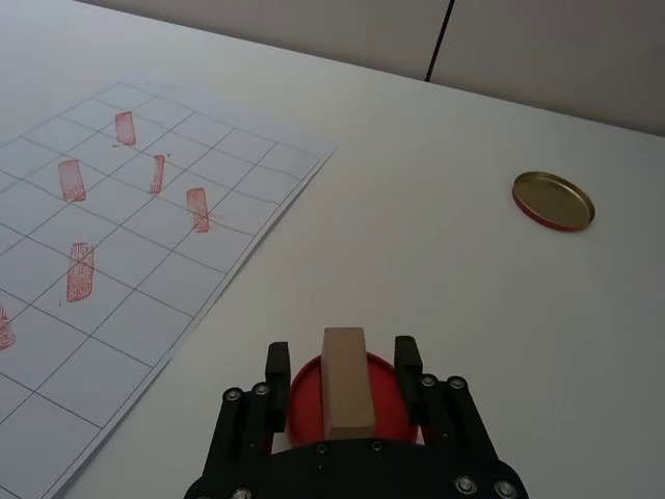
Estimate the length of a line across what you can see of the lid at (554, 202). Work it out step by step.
Actual size ≈ 7.3 cm
Edge pixels: (513, 182), (591, 221)
Apparent size = sqrt((591 - 513)^2 + (221 - 182)^2) = 87 px
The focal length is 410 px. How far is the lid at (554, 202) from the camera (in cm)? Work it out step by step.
Depth = focal length * actual size / apparent size = 410 * 7.3 / 87 = 34.4 cm
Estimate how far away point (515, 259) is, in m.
0.313
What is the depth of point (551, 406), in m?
0.243
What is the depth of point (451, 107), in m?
0.428
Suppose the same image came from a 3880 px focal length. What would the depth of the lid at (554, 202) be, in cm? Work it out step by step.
Depth = focal length * actual size / apparent size = 3880 * 7.3 / 87 = 325.6 cm
